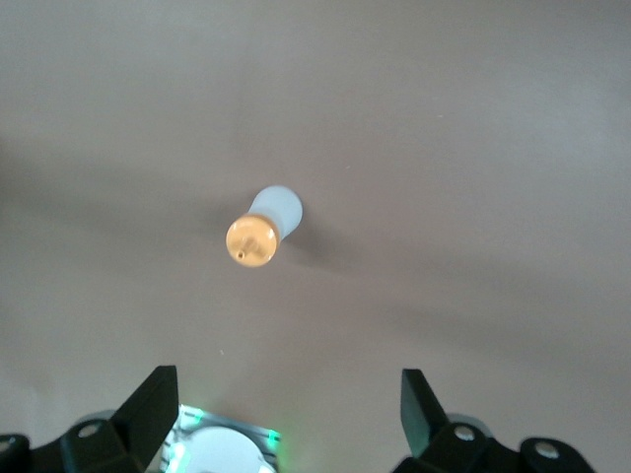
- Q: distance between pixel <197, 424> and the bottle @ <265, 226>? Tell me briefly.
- Approximately 46.3 cm.
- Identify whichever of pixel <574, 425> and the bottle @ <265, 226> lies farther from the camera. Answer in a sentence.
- I think pixel <574, 425>.
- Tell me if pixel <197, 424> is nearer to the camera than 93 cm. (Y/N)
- Y
